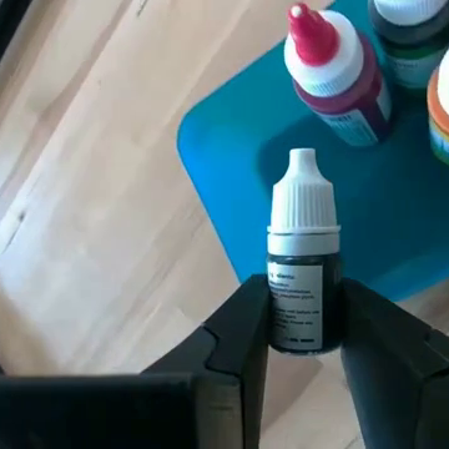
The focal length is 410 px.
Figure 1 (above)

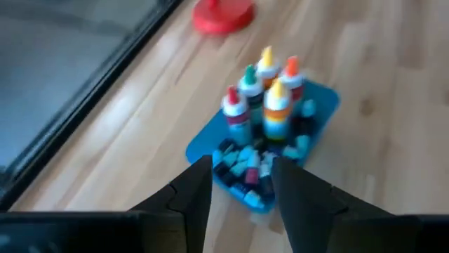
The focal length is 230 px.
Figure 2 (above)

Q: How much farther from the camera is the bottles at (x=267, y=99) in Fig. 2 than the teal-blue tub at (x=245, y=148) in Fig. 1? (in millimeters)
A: 89 millimetres
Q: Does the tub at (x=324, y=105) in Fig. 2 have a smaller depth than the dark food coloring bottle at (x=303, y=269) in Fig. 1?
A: no
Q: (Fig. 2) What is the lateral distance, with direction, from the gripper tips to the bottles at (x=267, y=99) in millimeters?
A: 40 millimetres to the right
